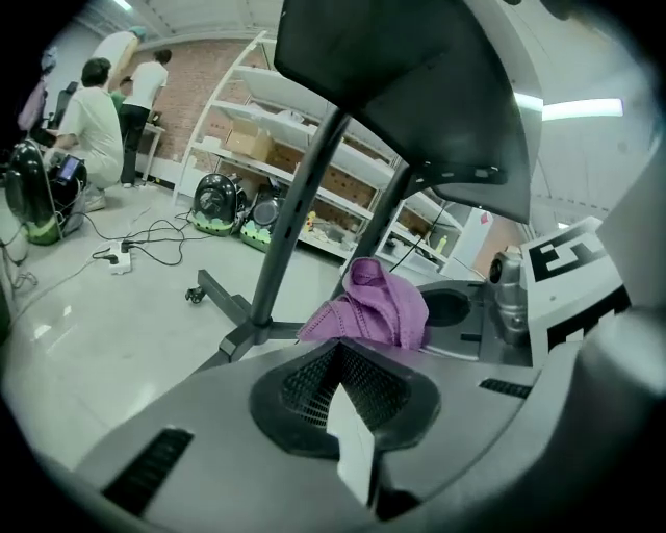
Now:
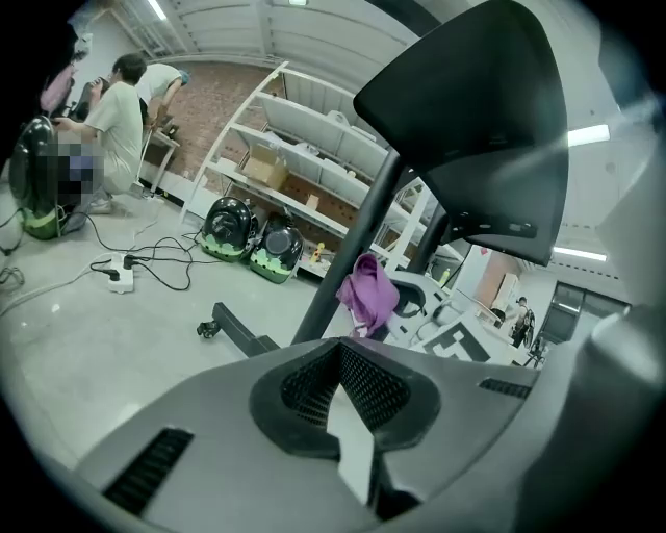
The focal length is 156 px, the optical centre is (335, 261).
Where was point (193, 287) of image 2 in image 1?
[184, 261]
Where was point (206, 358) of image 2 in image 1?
[195, 320]
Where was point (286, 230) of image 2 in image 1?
[273, 200]
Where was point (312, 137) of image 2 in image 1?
[297, 104]
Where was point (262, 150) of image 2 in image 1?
[244, 123]
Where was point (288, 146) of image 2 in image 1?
[271, 115]
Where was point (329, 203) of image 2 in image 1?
hidden
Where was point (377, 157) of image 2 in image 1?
hidden
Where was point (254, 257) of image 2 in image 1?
[244, 230]
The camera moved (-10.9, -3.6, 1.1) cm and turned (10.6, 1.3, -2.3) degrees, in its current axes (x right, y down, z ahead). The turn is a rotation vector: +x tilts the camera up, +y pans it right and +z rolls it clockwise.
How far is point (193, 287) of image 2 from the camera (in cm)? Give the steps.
Match in image 1: (184, 261)
Lens distortion: too large to triangulate
Depth ≈ 53.1 cm
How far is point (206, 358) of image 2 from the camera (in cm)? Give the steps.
Match in image 1: (195, 320)
Lens distortion: too large to triangulate
Depth ≈ 31.4 cm
